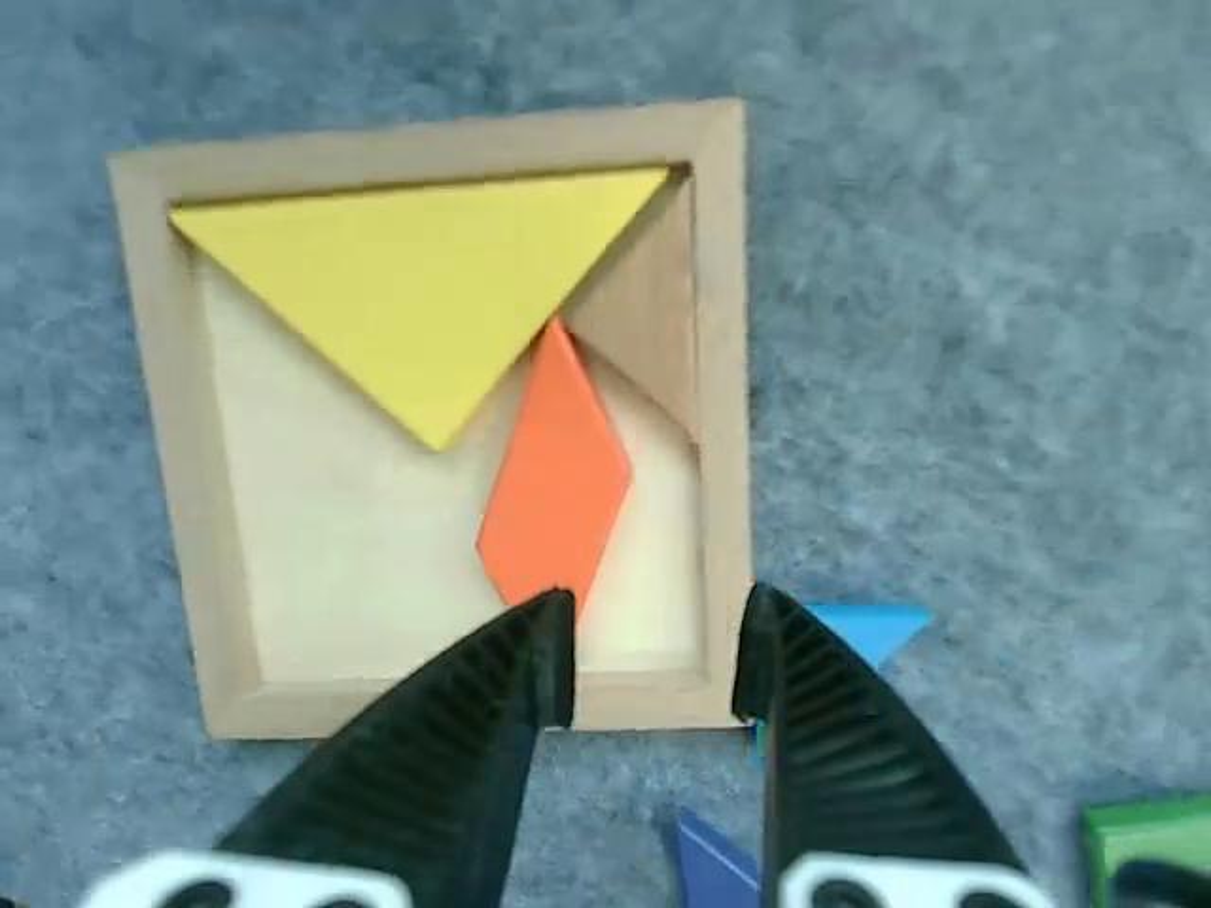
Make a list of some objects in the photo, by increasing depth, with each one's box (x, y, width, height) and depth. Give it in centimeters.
1. wooden triangle block: [562, 180, 136, 261]; 15.8 cm
2. yellow triangle block: [170, 168, 498, 282]; 16.2 cm
3. orange parallelogram block: [477, 318, 155, 297]; 16.5 cm
4. light blue triangle block: [755, 603, 176, 161]; 16.8 cm
5. green block: [1084, 796, 127, 112]; 17.0 cm
6. wooden tray: [110, 100, 641, 638]; 18.3 cm

